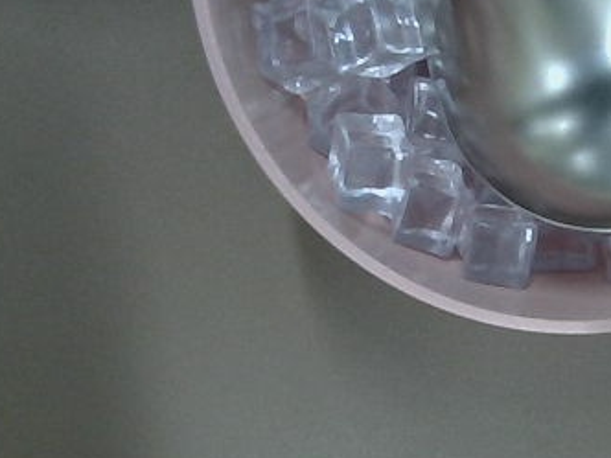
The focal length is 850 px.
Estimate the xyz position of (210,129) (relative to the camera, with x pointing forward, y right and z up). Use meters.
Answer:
(0.316, -0.034, 0.036)

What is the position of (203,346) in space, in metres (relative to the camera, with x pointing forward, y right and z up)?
(0.319, -0.037, -0.043)

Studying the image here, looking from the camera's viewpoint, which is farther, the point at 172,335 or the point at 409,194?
the point at 172,335

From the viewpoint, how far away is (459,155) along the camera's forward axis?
0.817 ft

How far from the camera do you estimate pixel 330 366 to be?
12.49 inches

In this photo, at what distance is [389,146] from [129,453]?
15.7 cm

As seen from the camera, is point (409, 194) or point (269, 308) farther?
point (269, 308)

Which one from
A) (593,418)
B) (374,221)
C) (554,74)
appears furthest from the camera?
(593,418)

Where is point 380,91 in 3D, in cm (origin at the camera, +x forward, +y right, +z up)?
(25.3, 2.2, 4.1)

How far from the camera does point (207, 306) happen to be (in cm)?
31.9

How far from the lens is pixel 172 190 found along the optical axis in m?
0.317

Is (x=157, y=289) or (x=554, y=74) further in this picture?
(x=157, y=289)

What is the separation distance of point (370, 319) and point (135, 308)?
8.6 centimetres

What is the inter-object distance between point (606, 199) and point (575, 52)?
0.128ft

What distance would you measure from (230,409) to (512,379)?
10.6 cm

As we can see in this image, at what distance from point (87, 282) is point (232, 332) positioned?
0.180 ft

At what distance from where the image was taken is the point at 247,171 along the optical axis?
0.316 meters

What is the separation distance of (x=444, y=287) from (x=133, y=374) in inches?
5.65

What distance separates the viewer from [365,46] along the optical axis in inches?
9.83

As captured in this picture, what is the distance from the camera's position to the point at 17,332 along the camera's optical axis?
1.059 feet

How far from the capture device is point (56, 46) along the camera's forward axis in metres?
0.317

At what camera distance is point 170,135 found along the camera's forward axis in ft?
1.039

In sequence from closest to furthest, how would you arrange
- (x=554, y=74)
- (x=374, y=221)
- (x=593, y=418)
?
(x=554, y=74) < (x=374, y=221) < (x=593, y=418)
